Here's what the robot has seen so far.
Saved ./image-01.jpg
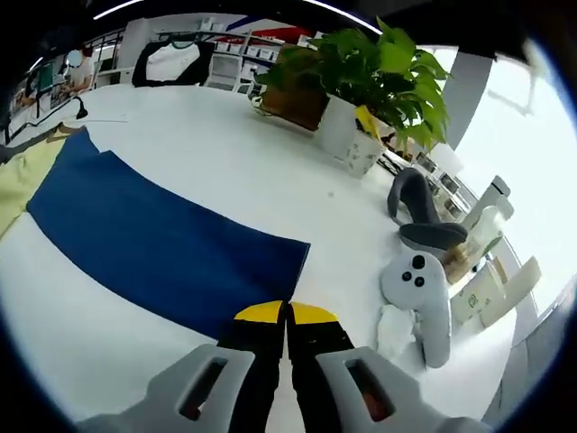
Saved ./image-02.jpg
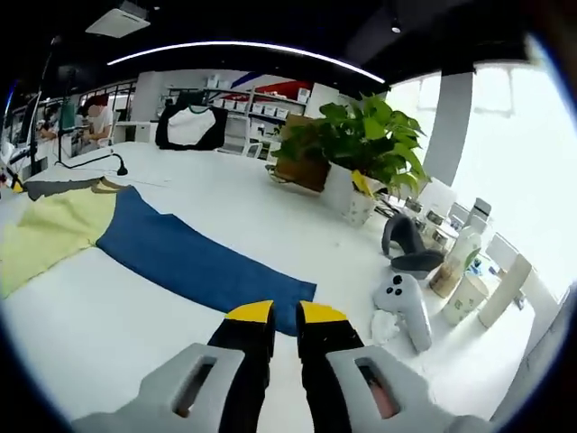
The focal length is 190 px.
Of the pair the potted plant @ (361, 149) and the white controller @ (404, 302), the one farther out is the potted plant.
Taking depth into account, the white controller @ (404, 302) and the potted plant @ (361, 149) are 0.355m apart.
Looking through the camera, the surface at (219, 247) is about 0.265m away.
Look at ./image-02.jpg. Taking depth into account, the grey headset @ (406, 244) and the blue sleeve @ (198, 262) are 0.425m apart.
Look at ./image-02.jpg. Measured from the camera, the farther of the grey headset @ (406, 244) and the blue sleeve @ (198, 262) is the grey headset.
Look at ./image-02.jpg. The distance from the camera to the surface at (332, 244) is 0.365m.
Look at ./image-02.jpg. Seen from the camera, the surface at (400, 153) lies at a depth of 0.376m.
